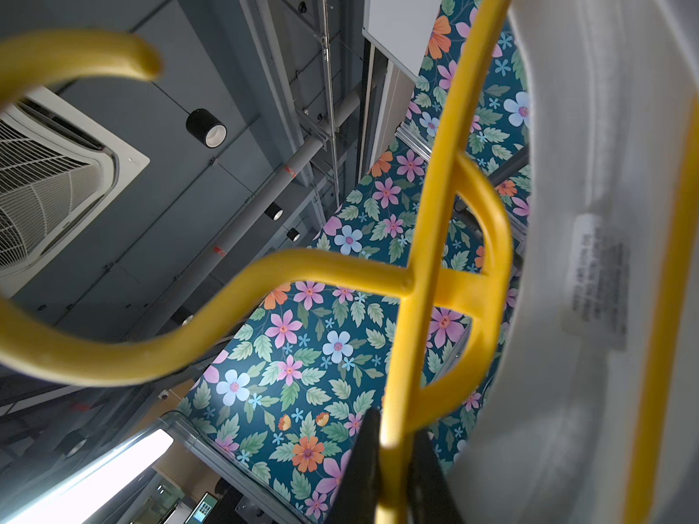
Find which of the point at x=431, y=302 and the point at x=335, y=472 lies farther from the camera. point at x=335, y=472
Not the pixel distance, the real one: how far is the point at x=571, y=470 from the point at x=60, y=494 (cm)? 65.8
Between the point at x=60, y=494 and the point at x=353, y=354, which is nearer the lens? point at x=60, y=494
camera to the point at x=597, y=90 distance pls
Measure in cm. 6.5
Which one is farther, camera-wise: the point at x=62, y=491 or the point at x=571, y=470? point at x=62, y=491
